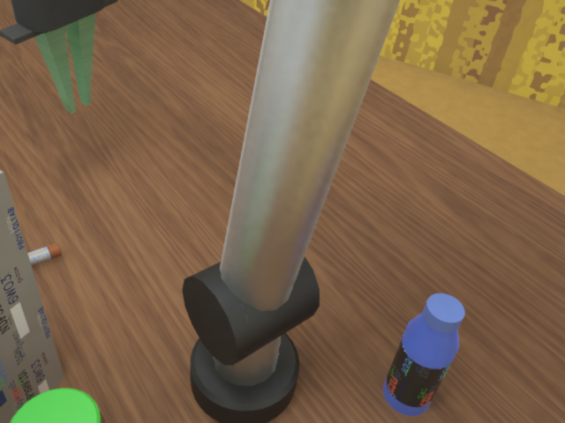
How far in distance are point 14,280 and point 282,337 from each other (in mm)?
234

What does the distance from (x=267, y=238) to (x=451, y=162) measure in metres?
0.578

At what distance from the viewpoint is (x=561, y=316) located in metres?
0.591

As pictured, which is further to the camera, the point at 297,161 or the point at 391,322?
the point at 391,322

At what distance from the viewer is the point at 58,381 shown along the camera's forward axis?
0.465 meters

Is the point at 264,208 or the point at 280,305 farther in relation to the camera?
the point at 280,305

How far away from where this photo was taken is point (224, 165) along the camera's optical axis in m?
0.754

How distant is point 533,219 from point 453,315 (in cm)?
38.9

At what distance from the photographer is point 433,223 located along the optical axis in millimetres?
698

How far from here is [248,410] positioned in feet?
1.420

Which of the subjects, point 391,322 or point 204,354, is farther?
point 391,322

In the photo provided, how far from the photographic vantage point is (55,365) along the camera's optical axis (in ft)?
1.481

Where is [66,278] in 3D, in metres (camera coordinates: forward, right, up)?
(0.562, -0.232, -0.073)

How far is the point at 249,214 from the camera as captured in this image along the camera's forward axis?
12.35 inches

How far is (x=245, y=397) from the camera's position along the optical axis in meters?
0.438

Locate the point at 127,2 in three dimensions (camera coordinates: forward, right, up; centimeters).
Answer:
(122.4, -36.3, 49.1)

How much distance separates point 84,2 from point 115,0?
2.10 inches

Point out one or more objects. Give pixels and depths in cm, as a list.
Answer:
- bottle [424,355]: 42.4 cm
